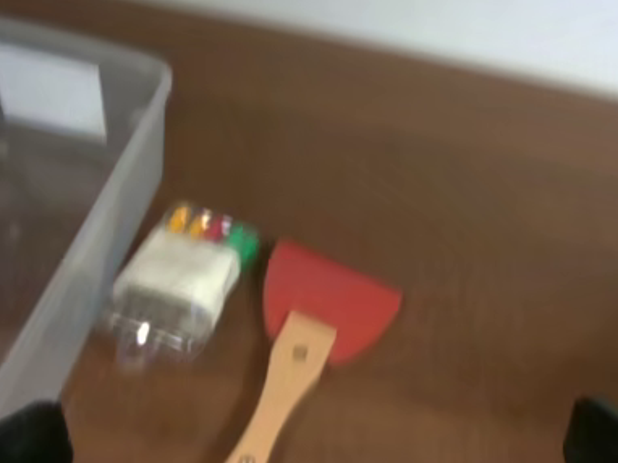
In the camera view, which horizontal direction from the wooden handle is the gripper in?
right

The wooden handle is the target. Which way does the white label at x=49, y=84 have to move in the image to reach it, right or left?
right

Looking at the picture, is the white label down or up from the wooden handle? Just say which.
up

